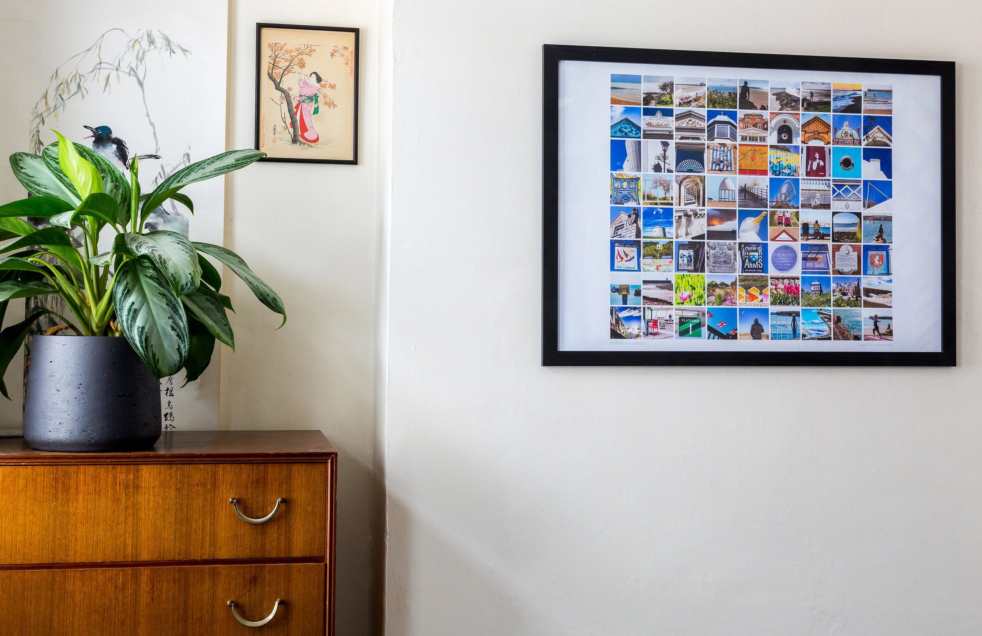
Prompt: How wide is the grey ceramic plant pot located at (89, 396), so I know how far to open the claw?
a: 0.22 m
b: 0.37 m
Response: a

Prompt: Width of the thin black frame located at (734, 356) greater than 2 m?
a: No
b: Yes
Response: a

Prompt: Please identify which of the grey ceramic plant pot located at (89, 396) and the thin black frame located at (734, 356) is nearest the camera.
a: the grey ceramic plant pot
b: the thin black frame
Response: a

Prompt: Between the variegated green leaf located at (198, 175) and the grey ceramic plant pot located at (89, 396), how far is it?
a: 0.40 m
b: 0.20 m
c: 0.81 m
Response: a

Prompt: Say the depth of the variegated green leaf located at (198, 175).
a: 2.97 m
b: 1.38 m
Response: b

